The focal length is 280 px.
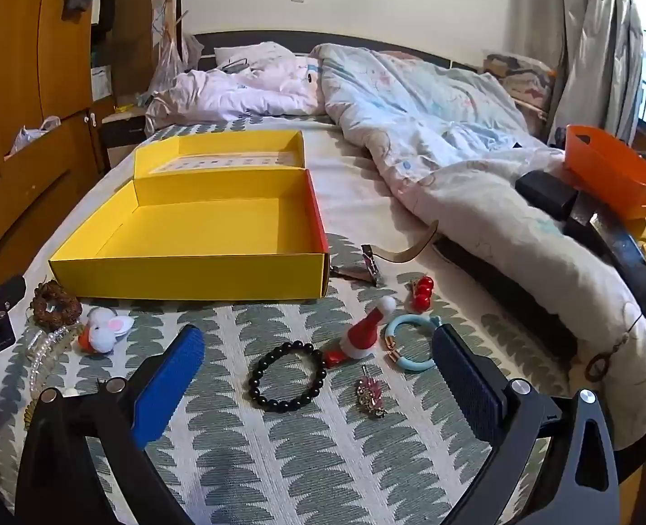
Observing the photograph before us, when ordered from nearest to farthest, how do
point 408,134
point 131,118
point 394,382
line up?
point 394,382, point 408,134, point 131,118

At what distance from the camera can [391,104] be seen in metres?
1.02

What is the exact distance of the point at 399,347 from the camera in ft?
0.83

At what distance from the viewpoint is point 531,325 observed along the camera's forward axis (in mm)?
291

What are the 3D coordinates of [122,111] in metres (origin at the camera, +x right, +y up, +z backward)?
(-1.238, 0.911, -1.206)

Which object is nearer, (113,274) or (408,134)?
(113,274)

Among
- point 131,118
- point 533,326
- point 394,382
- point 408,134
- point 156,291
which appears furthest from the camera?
point 131,118

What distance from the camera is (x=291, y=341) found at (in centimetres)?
25.3

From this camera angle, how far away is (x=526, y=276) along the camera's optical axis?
27.2 cm

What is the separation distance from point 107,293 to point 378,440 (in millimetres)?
308

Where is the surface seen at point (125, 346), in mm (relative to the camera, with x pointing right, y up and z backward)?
(-204, -90, -229)

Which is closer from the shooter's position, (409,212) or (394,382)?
(394,382)

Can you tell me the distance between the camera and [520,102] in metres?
1.22

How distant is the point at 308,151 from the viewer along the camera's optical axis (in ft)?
2.18

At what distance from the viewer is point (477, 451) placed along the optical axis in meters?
0.17

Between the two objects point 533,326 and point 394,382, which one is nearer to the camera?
point 394,382

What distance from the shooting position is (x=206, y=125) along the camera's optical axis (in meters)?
0.84

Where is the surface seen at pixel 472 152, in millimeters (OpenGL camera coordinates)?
(455, 324, -713)

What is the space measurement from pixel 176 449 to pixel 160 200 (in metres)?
0.42

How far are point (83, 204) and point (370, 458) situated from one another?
2.171ft

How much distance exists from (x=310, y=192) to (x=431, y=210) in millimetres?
187

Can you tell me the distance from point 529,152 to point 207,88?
100.4 cm

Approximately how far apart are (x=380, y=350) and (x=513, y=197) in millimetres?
281
